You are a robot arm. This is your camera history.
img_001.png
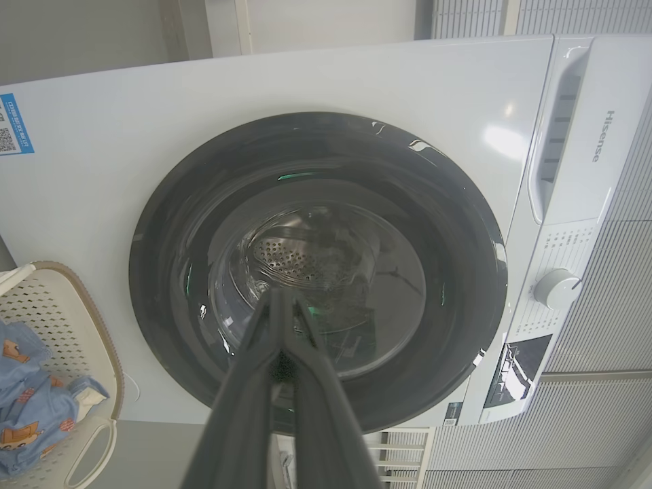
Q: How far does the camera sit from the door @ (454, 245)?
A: 40 cm
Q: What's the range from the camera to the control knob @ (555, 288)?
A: 46 cm
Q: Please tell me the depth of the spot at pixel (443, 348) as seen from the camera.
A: 46 cm
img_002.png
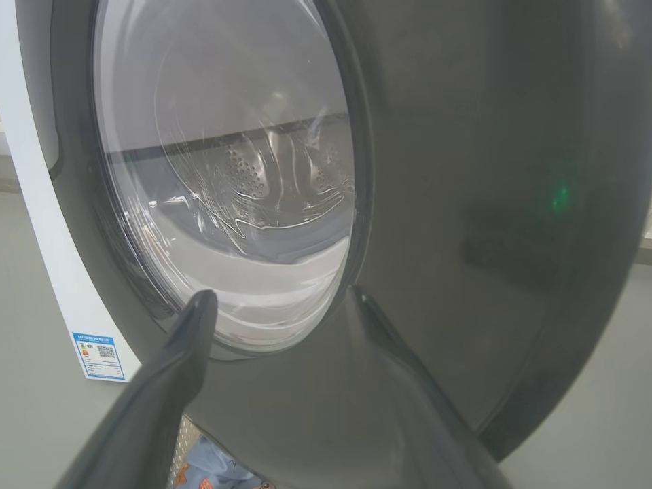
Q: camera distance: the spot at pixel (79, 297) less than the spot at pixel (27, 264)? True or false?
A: true
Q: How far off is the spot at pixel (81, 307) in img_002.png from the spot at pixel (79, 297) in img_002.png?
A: 2 cm
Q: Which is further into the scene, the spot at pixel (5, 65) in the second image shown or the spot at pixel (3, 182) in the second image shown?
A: the spot at pixel (3, 182) in the second image shown
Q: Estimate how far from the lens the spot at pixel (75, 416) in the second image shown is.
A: 49 cm
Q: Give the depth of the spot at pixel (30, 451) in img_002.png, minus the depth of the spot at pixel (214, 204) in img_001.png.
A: 6 cm
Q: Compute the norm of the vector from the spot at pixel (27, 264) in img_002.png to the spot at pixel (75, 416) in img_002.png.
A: 55 cm
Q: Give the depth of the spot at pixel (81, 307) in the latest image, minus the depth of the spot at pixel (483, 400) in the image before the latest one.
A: -12 cm
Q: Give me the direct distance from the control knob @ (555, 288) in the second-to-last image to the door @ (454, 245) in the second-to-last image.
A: 17 cm
